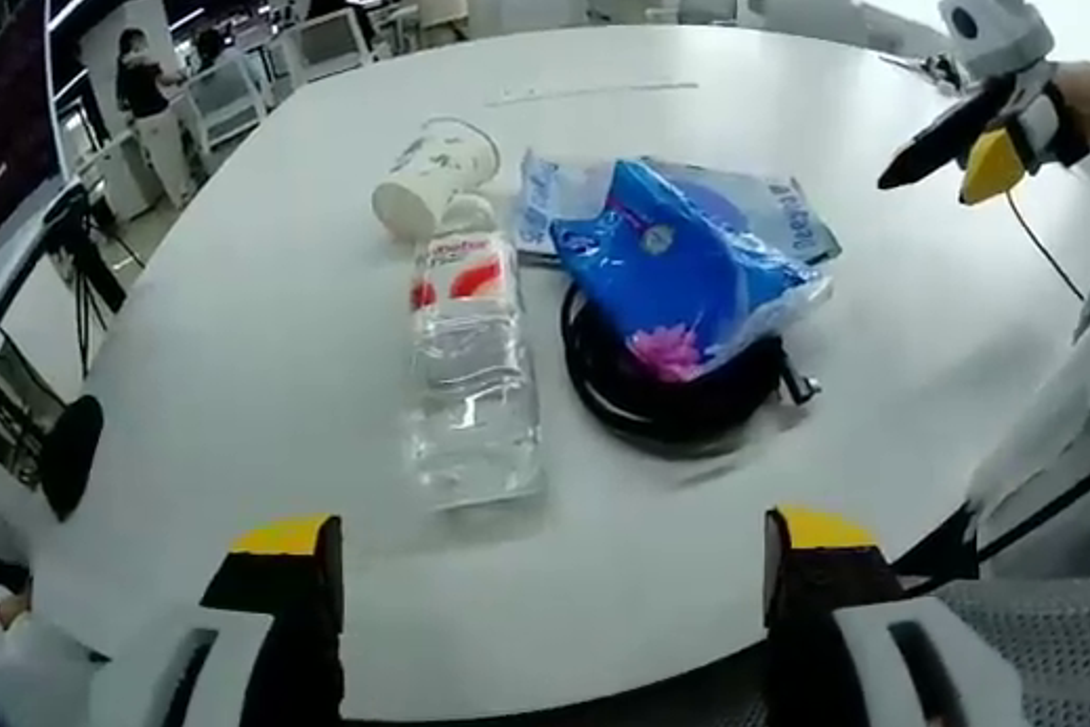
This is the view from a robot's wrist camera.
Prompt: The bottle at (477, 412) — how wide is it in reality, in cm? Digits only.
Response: 4.7

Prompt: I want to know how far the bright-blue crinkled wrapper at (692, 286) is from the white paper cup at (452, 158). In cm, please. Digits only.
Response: 18.6

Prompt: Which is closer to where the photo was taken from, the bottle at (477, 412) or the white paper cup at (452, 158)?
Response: bottle

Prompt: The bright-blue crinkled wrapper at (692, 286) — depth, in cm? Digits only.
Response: 19.8

